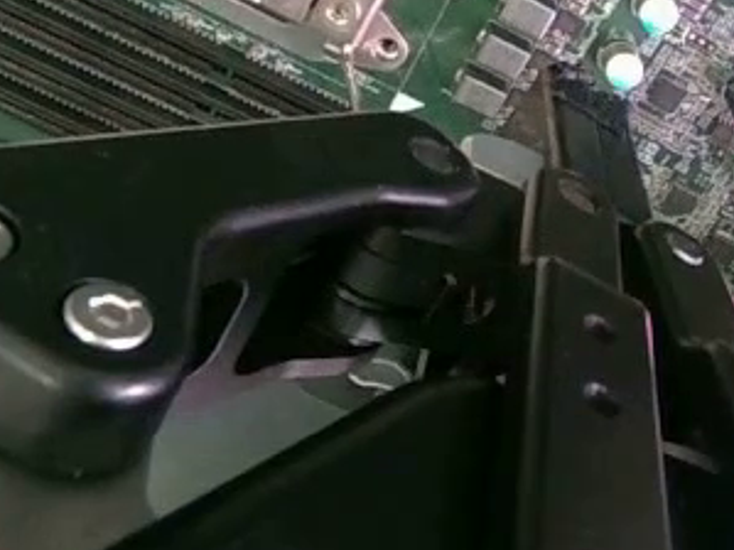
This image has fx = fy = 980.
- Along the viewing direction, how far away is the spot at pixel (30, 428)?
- Its depth is about 7.4 cm.
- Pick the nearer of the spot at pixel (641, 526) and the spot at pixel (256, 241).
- The spot at pixel (641, 526), it seems.
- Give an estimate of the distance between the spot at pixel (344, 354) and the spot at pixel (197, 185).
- Looks like 2.9 cm.
